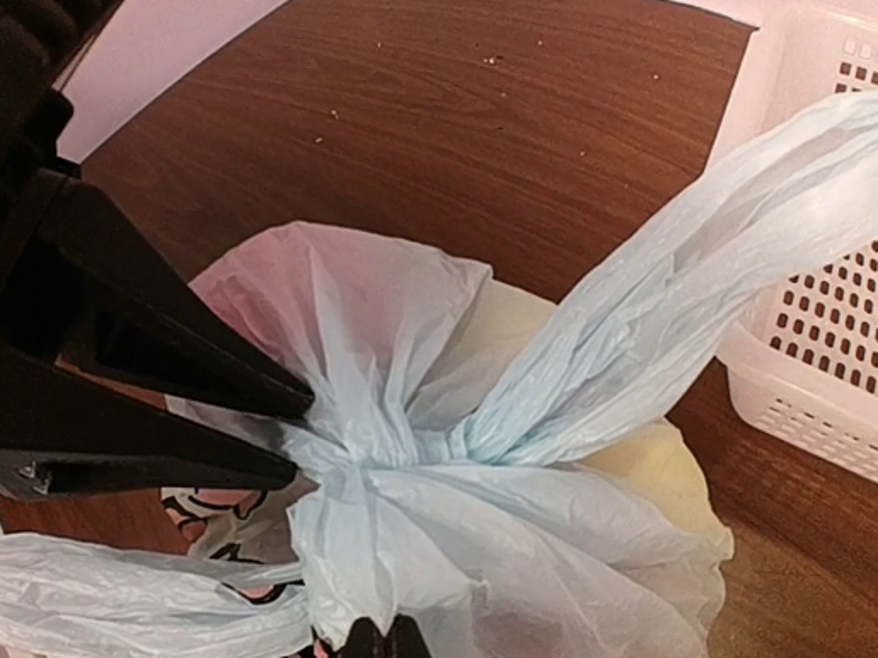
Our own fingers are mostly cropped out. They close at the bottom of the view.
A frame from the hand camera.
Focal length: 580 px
Prompt: Determine whether the gripper is lined up with the plastic bag at (x=450, y=508) to a tolerance of 3.9 centimetres.
Response: Yes.

Prompt: How far does the arm still need to advance before the fingertips are even with the plastic bag at (x=450, y=508)? Report lengths in centimetres.
Response: 2.6 centimetres.

